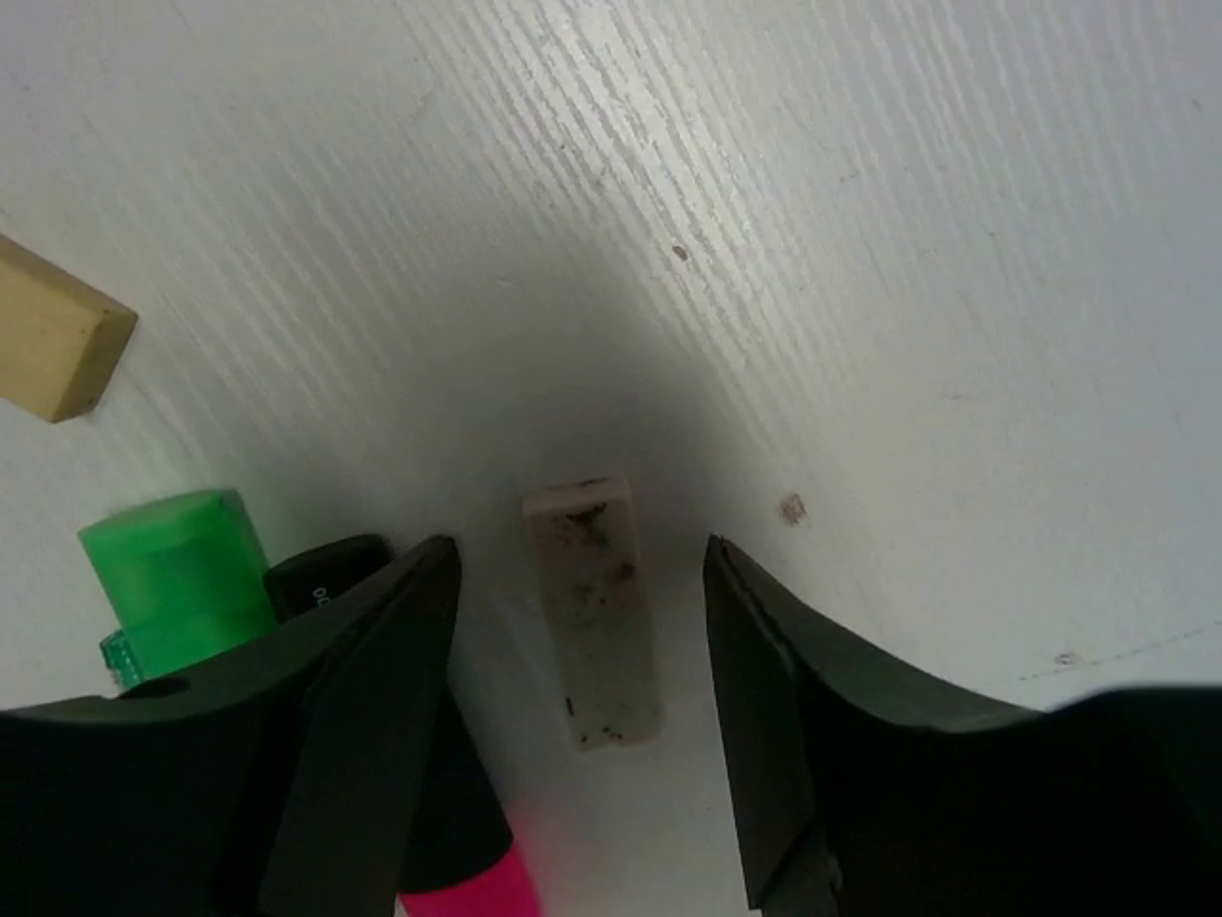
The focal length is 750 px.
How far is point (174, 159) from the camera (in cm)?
12.9
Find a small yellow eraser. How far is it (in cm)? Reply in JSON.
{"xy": [65, 333], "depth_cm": 12.4}
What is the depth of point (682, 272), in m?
0.138
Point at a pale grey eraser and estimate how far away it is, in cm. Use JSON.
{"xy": [583, 526], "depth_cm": 13.9}
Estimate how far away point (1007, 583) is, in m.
0.158
